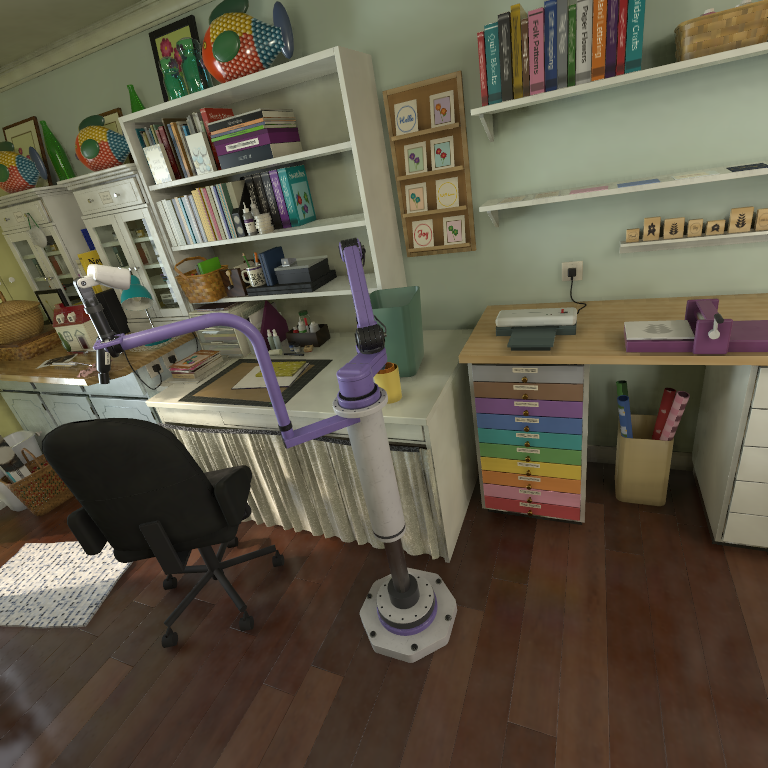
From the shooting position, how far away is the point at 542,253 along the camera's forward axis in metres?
1.980

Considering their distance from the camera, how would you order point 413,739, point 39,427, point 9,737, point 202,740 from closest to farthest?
point 413,739
point 202,740
point 9,737
point 39,427

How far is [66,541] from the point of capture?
254.5 cm

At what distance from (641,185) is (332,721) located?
2095 millimetres

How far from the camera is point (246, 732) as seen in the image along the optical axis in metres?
1.488

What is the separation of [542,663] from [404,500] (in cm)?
72.6

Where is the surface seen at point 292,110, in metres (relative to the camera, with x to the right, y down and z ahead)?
(-0.420, -1.256, 2.059)

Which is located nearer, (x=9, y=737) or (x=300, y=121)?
(x=9, y=737)

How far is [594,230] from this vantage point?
1862 millimetres

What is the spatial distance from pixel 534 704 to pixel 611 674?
0.897 ft

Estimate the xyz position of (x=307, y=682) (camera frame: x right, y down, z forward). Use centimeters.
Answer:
(-27.3, 106.5, 159.9)

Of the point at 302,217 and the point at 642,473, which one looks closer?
the point at 642,473

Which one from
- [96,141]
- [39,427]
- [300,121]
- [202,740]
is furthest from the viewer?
[39,427]

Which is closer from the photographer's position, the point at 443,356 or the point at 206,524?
the point at 206,524

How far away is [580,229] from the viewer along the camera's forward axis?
74.01 inches

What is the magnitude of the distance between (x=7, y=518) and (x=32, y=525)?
27.5cm

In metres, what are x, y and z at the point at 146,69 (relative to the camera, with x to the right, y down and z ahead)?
(-1.204, -1.595, 2.274)

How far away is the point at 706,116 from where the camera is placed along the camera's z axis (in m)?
1.567

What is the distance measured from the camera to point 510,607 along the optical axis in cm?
171.7

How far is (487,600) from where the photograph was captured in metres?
1.760

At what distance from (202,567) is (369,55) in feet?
7.582

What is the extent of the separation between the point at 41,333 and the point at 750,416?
3528 millimetres

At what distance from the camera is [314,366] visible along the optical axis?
7.188 ft
